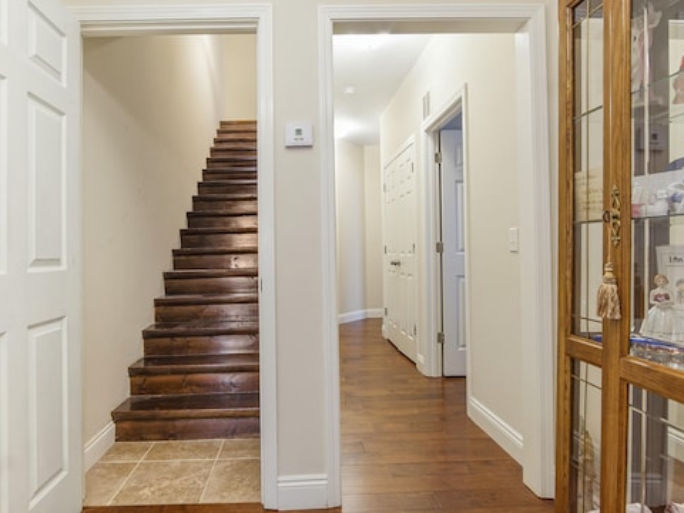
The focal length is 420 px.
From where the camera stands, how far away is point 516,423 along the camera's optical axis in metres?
2.19

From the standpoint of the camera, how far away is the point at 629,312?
1.24 m

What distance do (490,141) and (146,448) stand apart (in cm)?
262

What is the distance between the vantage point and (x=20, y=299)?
135 cm

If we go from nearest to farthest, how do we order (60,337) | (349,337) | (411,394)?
(60,337) → (411,394) → (349,337)

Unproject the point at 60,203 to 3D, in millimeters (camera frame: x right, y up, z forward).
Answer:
(-1082, 205, 1580)

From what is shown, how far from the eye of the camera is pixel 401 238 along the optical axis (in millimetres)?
4422

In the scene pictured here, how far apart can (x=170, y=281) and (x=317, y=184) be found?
6.95 feet

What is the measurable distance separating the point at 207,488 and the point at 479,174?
2.29 meters

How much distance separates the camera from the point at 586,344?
1417 mm

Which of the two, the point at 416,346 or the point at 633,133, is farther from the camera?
the point at 416,346

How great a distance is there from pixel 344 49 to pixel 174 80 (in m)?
1.55

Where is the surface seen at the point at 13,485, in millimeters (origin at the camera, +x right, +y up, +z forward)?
(-1042, -726, 1298)

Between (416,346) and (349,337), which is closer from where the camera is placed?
(416,346)

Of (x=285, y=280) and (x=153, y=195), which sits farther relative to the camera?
(x=153, y=195)

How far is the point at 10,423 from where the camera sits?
51.2 inches

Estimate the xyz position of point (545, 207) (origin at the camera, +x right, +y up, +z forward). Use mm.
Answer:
(865, 209, 1827)

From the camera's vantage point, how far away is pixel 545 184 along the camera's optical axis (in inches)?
71.7

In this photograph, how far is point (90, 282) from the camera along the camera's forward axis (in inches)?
86.1

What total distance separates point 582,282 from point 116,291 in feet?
7.89

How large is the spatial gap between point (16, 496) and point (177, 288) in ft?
7.05

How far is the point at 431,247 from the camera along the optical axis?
11.7ft

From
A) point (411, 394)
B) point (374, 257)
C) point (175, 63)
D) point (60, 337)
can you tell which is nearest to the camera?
point (60, 337)
